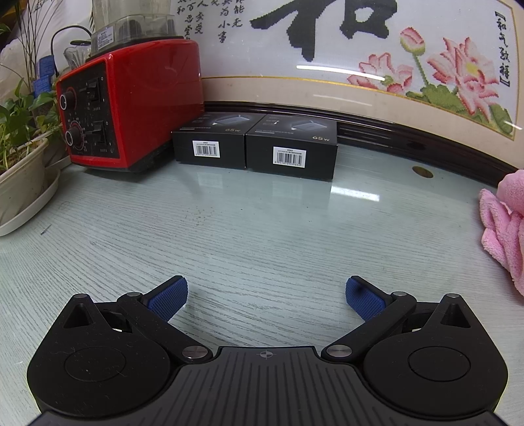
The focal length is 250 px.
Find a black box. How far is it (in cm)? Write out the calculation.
Pixel: (291, 145)
Endpoints: (245, 140), (336, 151)
Span in pixels = sqrt((336 - 245)^2 + (151 - 140)^2) = 92 px
Actual span: about 10.1 cm
Depth = focal length * actual span / span in pixels = 250 * 10.1 / 92 = 27.4 cm
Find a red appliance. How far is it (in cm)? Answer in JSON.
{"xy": [122, 102], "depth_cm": 20.7}
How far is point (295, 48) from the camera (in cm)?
32.2
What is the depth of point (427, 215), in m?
0.227
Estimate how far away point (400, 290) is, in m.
0.157
